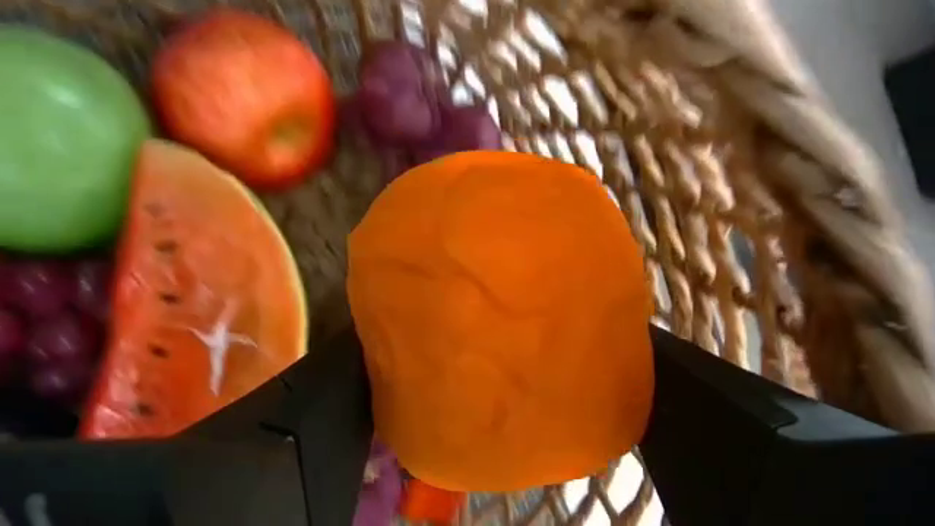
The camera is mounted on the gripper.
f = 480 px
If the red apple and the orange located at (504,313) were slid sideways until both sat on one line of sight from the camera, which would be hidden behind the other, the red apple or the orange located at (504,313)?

The red apple.

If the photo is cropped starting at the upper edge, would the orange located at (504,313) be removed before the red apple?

No.

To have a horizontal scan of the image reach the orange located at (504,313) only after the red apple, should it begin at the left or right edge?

Left.

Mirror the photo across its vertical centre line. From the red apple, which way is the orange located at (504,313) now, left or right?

Left.

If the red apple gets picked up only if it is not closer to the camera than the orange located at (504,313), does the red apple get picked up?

Yes.

